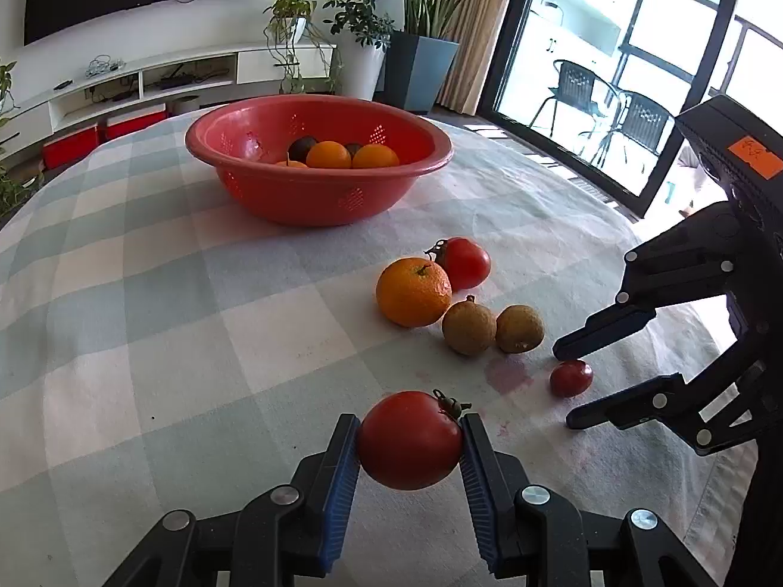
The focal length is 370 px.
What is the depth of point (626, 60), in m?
1.629
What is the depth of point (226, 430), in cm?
13.8
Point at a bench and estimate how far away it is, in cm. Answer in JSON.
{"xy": [152, 308], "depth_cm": 16.8}
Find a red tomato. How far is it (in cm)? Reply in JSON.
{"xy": [411, 440], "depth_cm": 10.8}
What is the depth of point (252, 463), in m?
0.131
